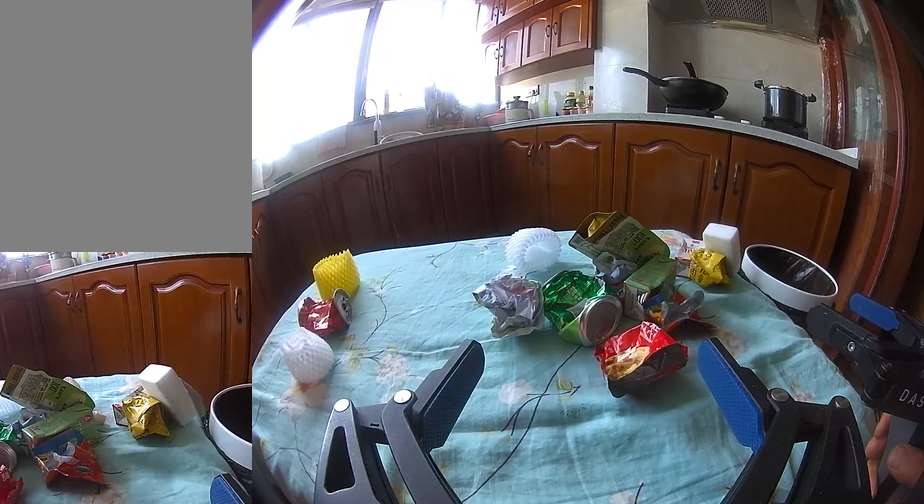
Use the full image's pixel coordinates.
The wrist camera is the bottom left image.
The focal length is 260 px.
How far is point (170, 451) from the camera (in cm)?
27.8
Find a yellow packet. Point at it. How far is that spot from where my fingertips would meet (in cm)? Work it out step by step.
Where the fingertips would meet: at (103, 470), depth ≈ 12.9 cm
Yellow packet: at (143, 418), depth ≈ 29.6 cm
Ahead = object depth - fingertip depth = 29.6 - 12.9 = 16.7 cm
Right of the fingertips ≈ 4.8 cm
Down from the fingertips ≈ -1.4 cm
Straight-line distance = sqrt(ahead^2 + right^2 + down^2) = sqrt(16.7^2 + 4.8^2 + (-1.4)^2) = 17.4 cm
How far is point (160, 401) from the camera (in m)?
0.307
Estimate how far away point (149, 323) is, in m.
0.939
